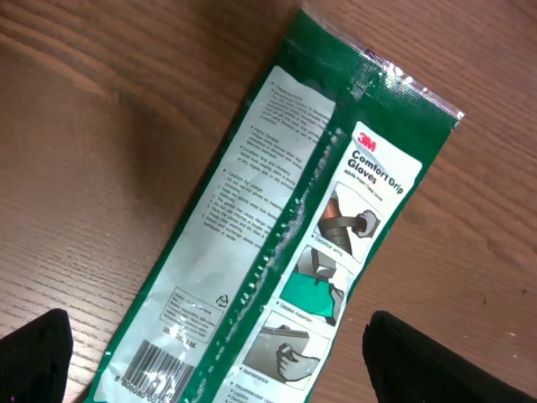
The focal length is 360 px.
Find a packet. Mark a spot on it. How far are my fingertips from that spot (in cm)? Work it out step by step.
Where the fingertips would meet: pixel (211, 331), depth ≈ 9.5 cm
Packet: pixel (340, 129), depth ≈ 24.4 cm
Forward = object depth − fingertip depth = 24.4 − 9.5 = 14.9 cm
Right of the fingertips ≈ 8.5 cm
Down from the fingertips ≈ -8.3 cm
Straight-line distance = √(forward² + right² + down²) = √(14.9² + 8.5² + (-8.3)²) = 19.1 cm
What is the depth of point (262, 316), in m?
0.229
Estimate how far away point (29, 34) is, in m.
0.221
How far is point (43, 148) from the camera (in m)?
0.223
